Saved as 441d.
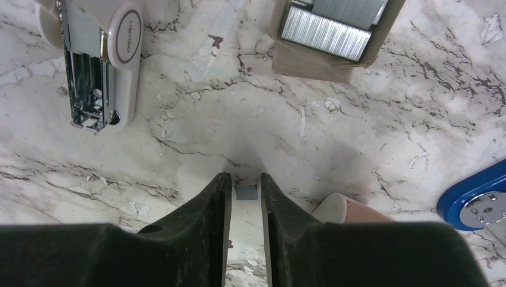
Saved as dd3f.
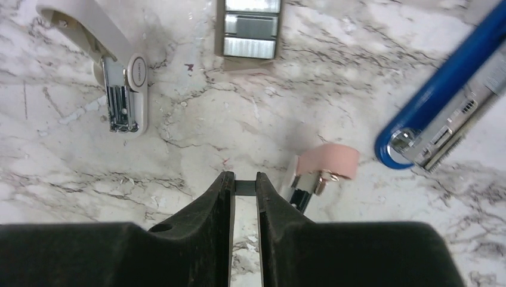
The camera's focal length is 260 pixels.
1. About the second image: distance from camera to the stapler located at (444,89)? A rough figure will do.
17 centimeters
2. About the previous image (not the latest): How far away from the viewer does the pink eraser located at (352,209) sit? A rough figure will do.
13 centimeters
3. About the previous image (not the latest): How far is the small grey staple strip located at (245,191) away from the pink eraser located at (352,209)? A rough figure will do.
6 centimeters
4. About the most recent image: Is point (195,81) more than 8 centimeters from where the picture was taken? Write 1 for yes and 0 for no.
1
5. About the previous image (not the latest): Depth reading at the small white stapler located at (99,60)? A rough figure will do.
10 centimeters
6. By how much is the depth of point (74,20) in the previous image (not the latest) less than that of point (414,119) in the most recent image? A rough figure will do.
9 centimeters
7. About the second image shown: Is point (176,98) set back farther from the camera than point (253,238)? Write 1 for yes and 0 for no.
0
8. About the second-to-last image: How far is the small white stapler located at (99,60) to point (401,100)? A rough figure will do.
14 centimeters
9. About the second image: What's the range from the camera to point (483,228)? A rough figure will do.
22 centimeters
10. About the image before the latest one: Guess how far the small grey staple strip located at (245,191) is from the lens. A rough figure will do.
16 centimeters
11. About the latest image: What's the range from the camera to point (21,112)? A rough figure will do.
21 centimeters
